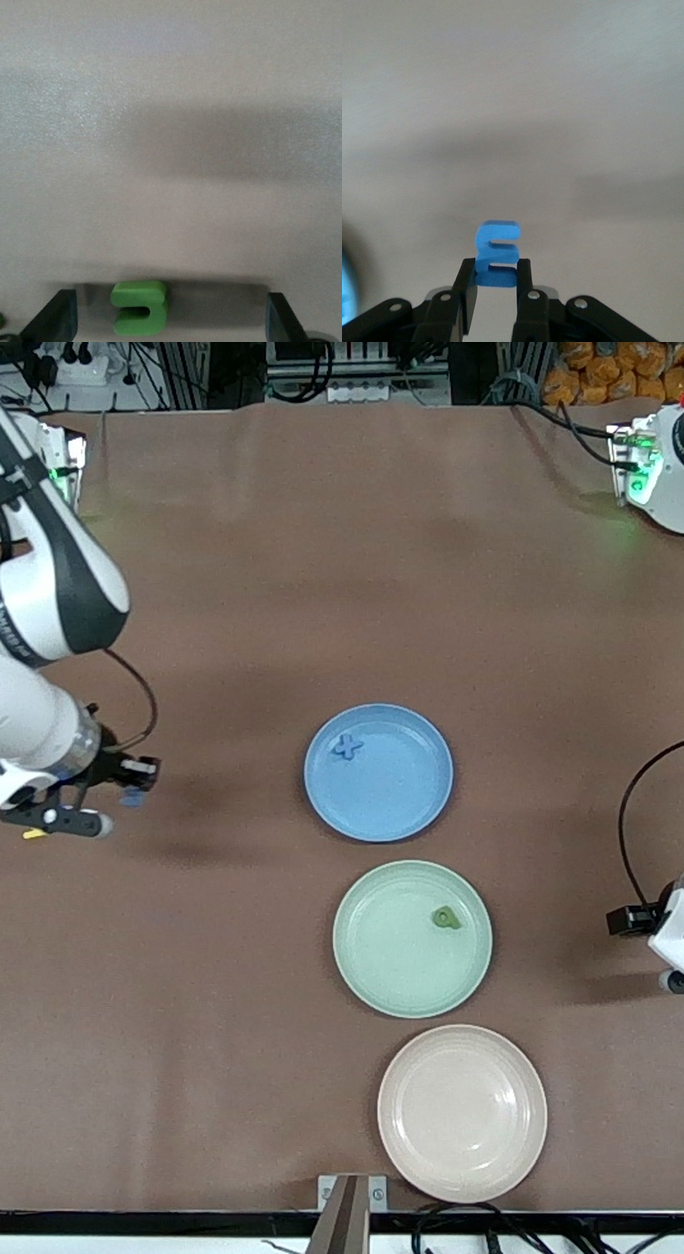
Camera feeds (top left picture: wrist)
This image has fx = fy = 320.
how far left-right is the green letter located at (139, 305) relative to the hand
Maybe 1.3 cm left.

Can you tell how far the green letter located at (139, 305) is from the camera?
The depth is 14.2 cm.

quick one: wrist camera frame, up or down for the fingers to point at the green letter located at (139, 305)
Move the hand up.

